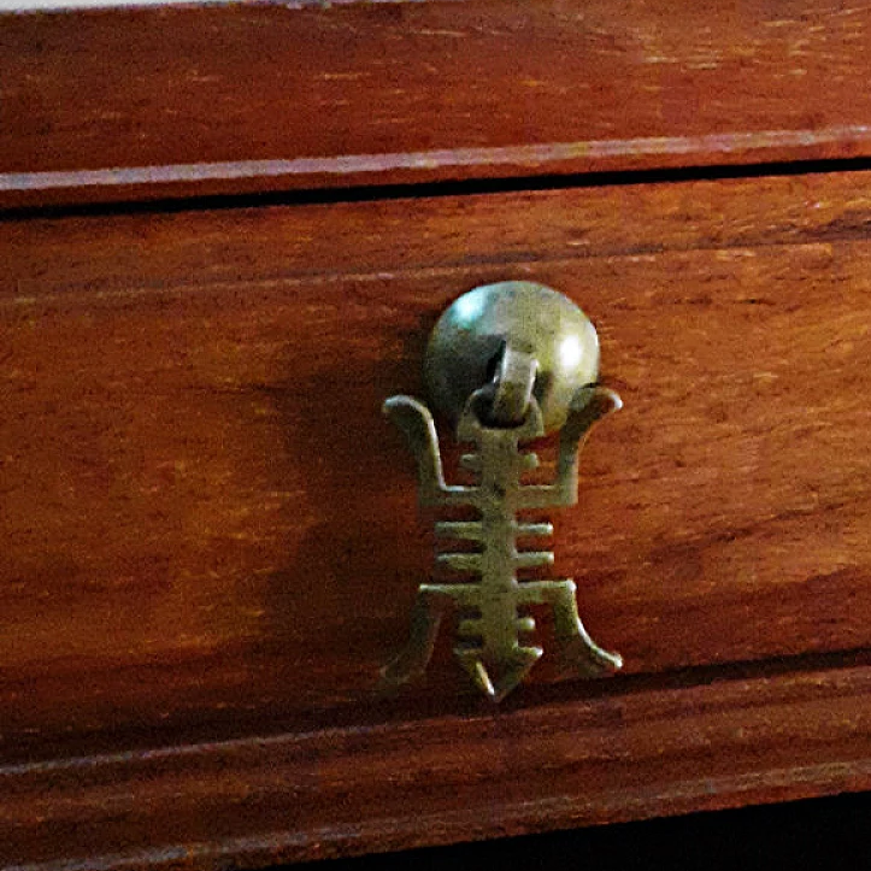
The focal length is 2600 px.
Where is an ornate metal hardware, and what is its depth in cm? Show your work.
Pixel: (488, 523)
Endpoints: (488, 696), (512, 281)
Apparent size = √((512 - 488)² + (696 - 281)²) = 416 px
Actual size ≈ 7.3 cm
Depth = focal length × actual size / apparent size = 2600 × 7.3 / 416 = 45.6 cm
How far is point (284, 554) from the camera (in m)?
0.47
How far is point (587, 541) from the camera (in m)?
0.47
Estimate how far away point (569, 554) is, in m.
0.47
